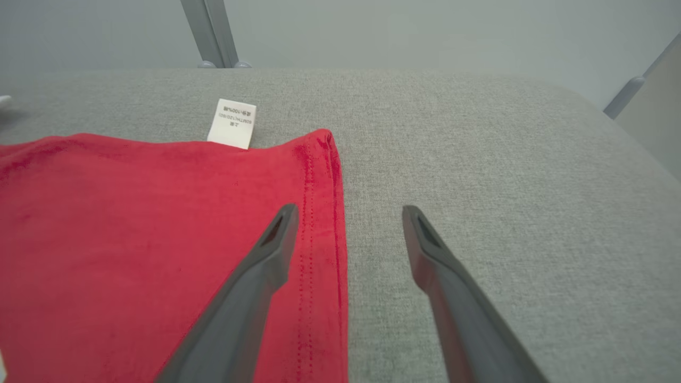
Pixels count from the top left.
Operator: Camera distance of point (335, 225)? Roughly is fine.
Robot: Roughly 0.14 m.
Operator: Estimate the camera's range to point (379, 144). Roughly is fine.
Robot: Roughly 0.19 m.
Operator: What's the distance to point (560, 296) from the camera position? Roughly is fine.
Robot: Roughly 0.13 m.
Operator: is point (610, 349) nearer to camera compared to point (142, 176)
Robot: Yes.
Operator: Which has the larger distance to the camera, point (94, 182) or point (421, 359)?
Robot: Point (94, 182).
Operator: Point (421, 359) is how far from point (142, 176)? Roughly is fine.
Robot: Roughly 0.18 m.
